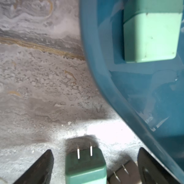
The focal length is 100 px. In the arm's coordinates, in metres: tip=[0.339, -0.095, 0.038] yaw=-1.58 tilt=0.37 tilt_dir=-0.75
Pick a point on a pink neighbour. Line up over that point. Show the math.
Pink neighbour: at (123, 173)
Going straight down, the gripper lands at: (90, 136)
Gap right in the image ~ 0.041 m
Gap up in the image ~ -0.054 m
Image right, in the arm's axes = (cos(yaw), sin(yaw)) = (cos(-1.58), sin(-1.58)) = (-0.009, -1.000)
Image up, in the arm's axes = (-sin(yaw), cos(yaw)) = (1.000, -0.009)
Move = gap right * image right + gap up * image up = 0.041 * (-0.009, -1.000) + (-0.054) * (1.000, -0.009) = (-0.054, -0.041) m
Target = tip + move = (0.339, -0.095) + (-0.054, -0.041) = (0.285, -0.136) m
Distance to move = sqrt((-0.054)**2 + (-0.041)**2) = 0.068 m
Lined up to begin with (within 0.02 m)? 0.068 >= 0.02, so no
